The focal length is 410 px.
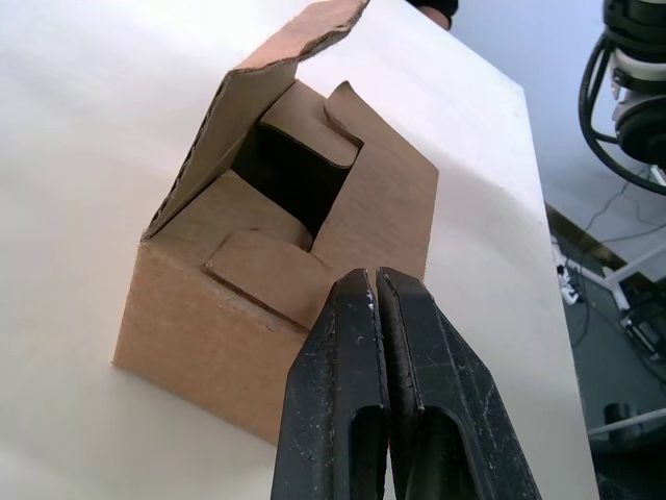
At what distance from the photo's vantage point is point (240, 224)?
100mm

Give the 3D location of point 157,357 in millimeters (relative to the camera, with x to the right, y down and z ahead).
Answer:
(-50, 31, 117)

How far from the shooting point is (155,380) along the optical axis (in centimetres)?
12.6

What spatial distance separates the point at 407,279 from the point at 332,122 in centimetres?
8.4

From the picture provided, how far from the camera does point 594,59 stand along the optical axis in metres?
0.296

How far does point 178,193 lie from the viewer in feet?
0.294

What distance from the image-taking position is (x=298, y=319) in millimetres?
92

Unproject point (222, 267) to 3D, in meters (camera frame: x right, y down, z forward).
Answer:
(-0.025, 0.004, 0.092)

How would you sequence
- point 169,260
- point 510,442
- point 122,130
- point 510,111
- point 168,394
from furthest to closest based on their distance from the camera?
point 510,111 > point 122,130 > point 168,394 > point 169,260 > point 510,442

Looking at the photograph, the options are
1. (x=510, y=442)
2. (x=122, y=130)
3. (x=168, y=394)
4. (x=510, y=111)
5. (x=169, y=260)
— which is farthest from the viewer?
(x=510, y=111)

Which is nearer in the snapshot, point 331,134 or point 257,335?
point 257,335

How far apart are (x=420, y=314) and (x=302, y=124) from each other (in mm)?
91

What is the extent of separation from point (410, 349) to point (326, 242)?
0.053m

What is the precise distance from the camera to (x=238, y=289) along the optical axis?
0.091m

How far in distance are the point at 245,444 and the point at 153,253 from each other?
72 millimetres

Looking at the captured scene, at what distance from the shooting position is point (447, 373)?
0.061 m

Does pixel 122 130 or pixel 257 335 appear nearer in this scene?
pixel 257 335

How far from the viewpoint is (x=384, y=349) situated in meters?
0.072

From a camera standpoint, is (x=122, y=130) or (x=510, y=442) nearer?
(x=510, y=442)

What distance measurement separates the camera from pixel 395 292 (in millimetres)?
79

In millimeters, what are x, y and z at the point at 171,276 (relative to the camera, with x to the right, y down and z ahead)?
(-38, 6, 95)

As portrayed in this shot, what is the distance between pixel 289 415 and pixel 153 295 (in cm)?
5.7

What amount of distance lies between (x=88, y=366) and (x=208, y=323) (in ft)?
0.171
